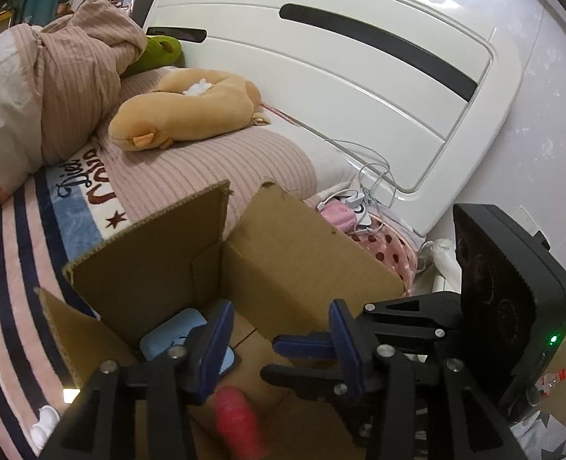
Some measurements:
For this photo, is the point at (345, 198) or the pink bottle at (238, 425) closer to the camera?
=> The pink bottle at (238, 425) is nearer the lens.
I need to know which of the point at (444, 125) and the cardboard box at (306, 250) is farther from the camera.
=> The point at (444, 125) lies farther out.
By what amount is the point at (248, 59) deeper than the point at (183, 156)?
=> 23.6cm more distance.
